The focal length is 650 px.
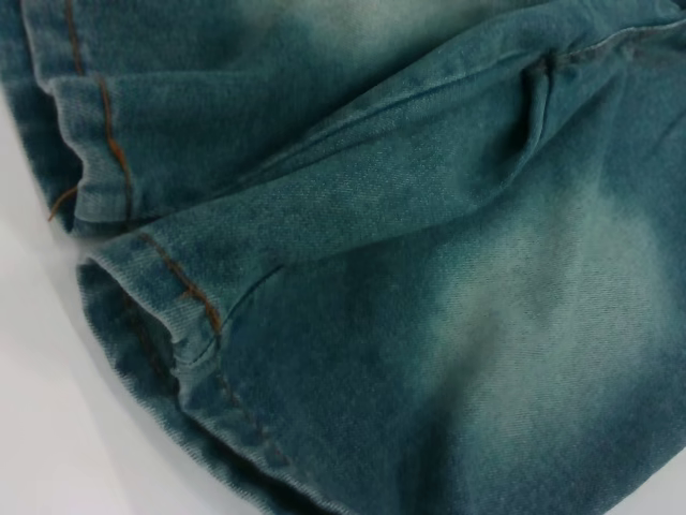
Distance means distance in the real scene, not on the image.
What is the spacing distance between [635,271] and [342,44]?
0.577ft

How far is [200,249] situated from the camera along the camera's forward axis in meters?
0.19

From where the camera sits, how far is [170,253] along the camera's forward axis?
0.18 metres

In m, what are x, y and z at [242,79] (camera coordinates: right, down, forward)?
(-0.032, -0.061, 0.222)

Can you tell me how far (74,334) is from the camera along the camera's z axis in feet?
0.65

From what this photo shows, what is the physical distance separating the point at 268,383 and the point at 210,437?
0.084 feet

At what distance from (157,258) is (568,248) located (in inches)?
7.48

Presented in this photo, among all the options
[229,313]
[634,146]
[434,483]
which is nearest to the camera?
[229,313]

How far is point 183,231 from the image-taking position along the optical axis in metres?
0.19

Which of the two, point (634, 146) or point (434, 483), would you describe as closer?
point (434, 483)

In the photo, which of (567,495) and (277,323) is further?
(567,495)

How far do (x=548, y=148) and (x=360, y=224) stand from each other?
12.4 centimetres

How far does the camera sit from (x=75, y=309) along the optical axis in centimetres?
20.0

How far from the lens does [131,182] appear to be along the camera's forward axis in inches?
7.81

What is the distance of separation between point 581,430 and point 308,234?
0.15 metres

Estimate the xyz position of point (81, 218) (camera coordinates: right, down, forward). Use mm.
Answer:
(-75, -13, 192)

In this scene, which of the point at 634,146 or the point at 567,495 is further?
the point at 634,146

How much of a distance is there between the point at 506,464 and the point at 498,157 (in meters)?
0.13

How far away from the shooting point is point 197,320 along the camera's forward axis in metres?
0.19

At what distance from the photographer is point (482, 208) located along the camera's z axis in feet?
0.91

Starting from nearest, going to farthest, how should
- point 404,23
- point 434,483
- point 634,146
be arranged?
point 434,483, point 404,23, point 634,146

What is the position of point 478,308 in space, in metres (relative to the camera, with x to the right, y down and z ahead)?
(0.058, 0.019, 0.265)

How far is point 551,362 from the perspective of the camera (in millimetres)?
275
